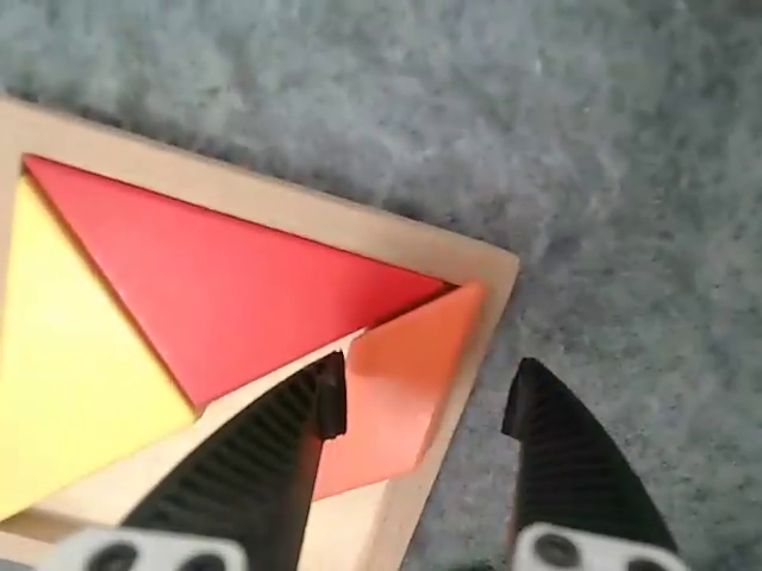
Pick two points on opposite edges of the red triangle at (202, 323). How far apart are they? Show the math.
Real size ≈ 4.5 cm
Opposite edges: (183, 388), (235, 217)
Size in the image = sqrt((235 - 183)^2 + (388 - 217)^2) = 179 px
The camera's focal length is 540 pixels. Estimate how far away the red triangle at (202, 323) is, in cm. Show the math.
Depth = focal length * real size / size in the image = 540 * 4.5 / 179 = 13.6 cm
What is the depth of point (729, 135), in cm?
12.3
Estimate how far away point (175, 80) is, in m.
0.123
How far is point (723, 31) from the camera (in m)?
0.117
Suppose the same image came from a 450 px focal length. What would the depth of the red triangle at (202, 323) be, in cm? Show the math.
Depth = focal length * real size / size in the image = 450 * 4.5 / 179 = 11.3 cm
